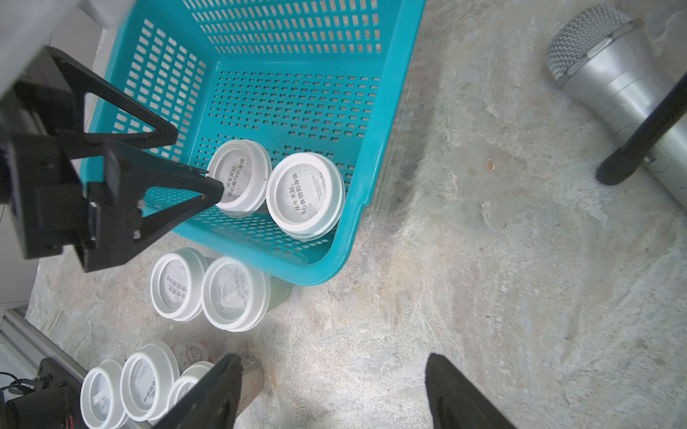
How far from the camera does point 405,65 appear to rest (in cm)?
16.1

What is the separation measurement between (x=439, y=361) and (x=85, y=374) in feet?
1.946

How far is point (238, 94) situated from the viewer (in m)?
0.351

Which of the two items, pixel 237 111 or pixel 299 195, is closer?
pixel 299 195

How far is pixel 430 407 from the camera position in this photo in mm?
90

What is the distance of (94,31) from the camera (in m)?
0.549

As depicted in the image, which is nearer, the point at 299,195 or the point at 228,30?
the point at 299,195

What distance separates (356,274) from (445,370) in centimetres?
18.2

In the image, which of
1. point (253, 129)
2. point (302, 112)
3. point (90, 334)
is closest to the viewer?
point (302, 112)

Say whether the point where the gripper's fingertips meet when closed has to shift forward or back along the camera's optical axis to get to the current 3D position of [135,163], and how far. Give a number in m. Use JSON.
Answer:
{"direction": "forward", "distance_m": 0.043}

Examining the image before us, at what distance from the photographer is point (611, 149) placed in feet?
0.650

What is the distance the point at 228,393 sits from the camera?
0.080 meters

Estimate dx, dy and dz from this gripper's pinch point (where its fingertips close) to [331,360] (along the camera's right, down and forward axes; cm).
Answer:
(-0.3, 8.6, 16.7)

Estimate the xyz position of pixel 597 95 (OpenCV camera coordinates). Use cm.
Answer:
(20.1, -9.3, 18.4)

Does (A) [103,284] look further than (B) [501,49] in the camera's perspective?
Yes

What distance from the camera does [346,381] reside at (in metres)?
0.254

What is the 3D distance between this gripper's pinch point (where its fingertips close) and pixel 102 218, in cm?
15.1

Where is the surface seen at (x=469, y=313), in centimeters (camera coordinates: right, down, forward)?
(12.5, 7.5, 22.1)

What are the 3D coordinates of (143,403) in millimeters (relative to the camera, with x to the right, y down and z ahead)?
(-205, 178, 259)

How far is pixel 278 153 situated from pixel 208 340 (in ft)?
0.834

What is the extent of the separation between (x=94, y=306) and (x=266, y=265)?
463 millimetres

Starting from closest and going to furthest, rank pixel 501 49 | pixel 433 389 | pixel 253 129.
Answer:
pixel 433 389
pixel 501 49
pixel 253 129

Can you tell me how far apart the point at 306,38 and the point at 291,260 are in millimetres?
252

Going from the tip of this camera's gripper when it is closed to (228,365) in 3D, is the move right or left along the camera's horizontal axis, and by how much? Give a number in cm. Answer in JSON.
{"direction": "left", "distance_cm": 3.7}

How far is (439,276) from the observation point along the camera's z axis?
23.3cm

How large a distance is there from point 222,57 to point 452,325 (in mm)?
445

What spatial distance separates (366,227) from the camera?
26.5cm
